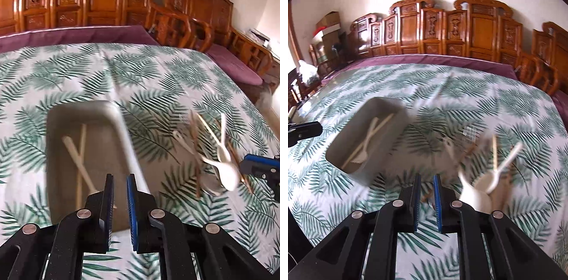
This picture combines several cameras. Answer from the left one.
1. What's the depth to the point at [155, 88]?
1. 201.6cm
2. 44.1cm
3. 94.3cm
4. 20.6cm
2. 44.1cm
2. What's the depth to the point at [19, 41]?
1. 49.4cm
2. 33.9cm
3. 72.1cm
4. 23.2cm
3. 72.1cm
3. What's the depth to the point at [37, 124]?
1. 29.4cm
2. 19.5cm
1. 29.4cm
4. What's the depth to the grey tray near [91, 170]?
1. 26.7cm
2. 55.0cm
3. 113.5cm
1. 26.7cm
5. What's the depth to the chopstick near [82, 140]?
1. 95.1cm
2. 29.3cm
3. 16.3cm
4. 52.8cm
2. 29.3cm
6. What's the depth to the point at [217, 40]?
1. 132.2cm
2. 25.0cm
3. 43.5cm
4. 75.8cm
1. 132.2cm
